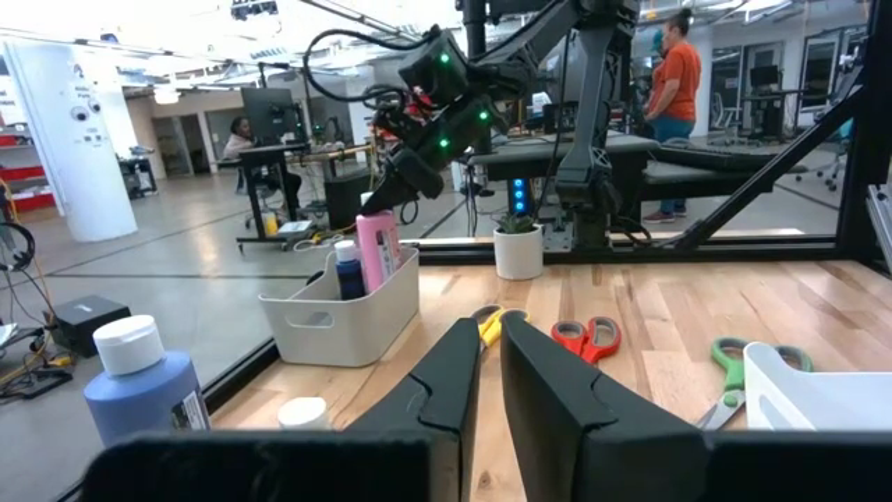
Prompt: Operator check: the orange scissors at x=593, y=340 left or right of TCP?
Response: right

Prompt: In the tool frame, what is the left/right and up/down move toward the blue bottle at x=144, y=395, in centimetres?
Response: left: 16.5 cm, down: 8.8 cm

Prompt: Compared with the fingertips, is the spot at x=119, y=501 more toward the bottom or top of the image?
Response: bottom

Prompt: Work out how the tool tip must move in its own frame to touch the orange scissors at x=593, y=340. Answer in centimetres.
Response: right: 14.1 cm, down: 19.5 cm, forward: 32.6 cm

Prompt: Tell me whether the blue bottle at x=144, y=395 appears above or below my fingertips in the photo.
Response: below

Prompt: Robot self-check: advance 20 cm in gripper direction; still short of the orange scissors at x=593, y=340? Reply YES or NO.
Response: YES

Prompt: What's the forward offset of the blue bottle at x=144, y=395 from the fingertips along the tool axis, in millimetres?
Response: 91 mm

